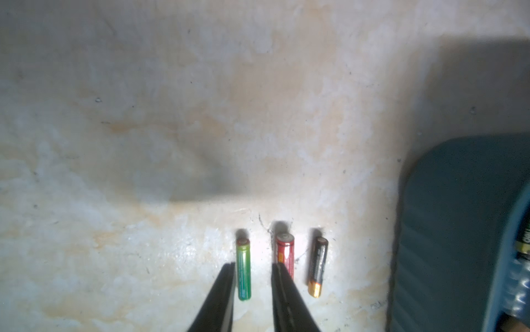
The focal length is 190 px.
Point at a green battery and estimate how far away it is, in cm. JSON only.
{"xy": [244, 270], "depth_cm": 13.2}
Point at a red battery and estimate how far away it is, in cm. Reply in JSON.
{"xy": [285, 248], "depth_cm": 12.8}
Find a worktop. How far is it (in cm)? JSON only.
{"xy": [143, 138], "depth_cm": 11.9}
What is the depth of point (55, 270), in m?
0.126
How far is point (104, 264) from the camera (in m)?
0.129
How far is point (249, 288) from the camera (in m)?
0.136
